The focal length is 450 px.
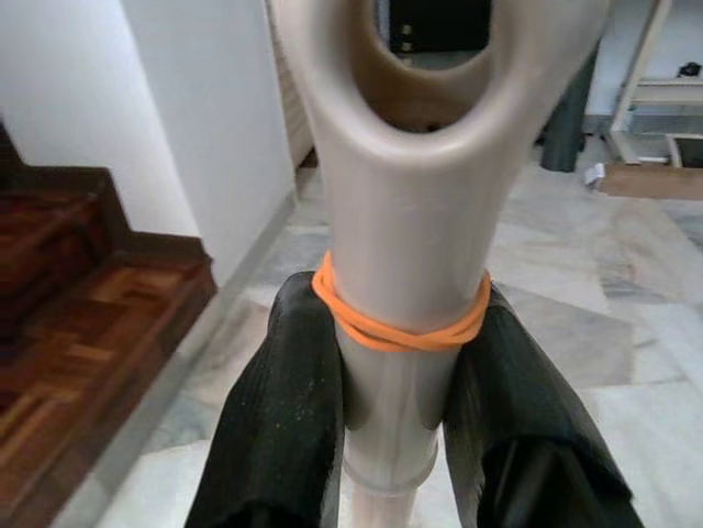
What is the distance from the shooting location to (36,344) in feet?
2.861

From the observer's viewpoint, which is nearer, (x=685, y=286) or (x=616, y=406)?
(x=616, y=406)

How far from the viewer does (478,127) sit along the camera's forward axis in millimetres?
68

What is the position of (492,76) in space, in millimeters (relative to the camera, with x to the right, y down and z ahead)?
(21, -28, 68)

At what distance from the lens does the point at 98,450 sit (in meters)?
0.792

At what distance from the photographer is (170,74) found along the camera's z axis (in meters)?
0.896

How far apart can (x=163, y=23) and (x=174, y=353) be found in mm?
665

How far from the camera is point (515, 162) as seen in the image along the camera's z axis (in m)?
0.075

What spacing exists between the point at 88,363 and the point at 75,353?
1.67 inches

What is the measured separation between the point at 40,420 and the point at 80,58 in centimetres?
65.7

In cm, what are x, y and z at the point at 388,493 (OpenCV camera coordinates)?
(0.7, 5.2, 10.1)

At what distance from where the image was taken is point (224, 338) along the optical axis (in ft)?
3.672

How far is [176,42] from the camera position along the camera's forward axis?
904 mm

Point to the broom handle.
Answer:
(406, 254)

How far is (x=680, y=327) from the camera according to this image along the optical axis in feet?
3.440

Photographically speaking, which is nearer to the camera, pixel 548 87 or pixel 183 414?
pixel 548 87

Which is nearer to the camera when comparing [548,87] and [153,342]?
[548,87]

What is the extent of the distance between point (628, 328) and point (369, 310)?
119.4 centimetres
